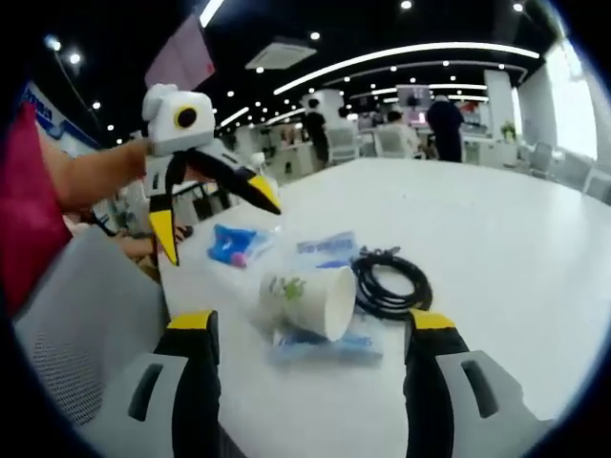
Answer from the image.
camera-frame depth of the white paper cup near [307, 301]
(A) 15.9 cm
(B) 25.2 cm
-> (A) 15.9 cm
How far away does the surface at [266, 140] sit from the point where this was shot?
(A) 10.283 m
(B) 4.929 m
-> (B) 4.929 m
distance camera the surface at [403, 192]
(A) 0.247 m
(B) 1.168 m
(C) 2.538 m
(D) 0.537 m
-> (D) 0.537 m
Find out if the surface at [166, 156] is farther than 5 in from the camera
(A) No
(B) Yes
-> (B) Yes
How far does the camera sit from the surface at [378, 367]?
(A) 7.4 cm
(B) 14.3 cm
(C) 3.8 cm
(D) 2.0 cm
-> (B) 14.3 cm
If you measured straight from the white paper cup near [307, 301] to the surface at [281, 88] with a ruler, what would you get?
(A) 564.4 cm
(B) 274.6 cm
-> (A) 564.4 cm
